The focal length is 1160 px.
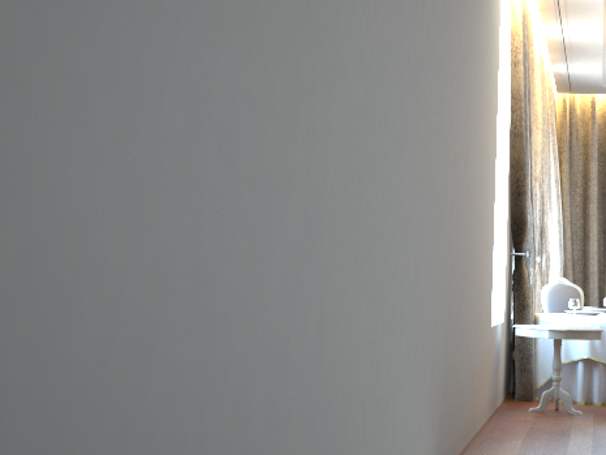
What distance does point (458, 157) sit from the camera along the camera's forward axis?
24.0 ft

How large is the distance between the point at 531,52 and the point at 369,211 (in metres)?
7.81

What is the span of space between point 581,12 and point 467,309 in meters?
5.31

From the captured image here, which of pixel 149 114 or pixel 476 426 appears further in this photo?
pixel 476 426

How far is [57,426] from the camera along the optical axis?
202 centimetres

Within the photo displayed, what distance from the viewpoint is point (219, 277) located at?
281 cm

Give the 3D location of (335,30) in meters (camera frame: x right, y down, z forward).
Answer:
(0.11, -0.67, 3.88)

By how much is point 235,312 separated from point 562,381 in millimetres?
8959

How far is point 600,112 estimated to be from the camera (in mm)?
17498

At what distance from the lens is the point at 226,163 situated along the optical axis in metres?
2.82

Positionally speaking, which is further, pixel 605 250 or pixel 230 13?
pixel 605 250

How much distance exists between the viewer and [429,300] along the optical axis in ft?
20.5

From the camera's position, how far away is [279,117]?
326cm

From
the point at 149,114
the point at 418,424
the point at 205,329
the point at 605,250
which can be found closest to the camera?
the point at 149,114

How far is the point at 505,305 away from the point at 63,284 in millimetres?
9611

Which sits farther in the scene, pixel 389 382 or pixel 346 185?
pixel 389 382

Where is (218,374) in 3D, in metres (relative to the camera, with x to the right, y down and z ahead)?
(-0.20, 0.35, 2.83)

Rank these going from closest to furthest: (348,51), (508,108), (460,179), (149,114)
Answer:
(149,114), (348,51), (460,179), (508,108)

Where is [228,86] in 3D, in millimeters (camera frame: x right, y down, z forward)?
(-180, -343, 2811)

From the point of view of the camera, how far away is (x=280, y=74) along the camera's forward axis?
3252mm

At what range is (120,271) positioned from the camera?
2.24 meters

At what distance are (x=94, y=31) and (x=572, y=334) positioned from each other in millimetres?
8718

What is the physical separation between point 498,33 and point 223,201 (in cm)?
747
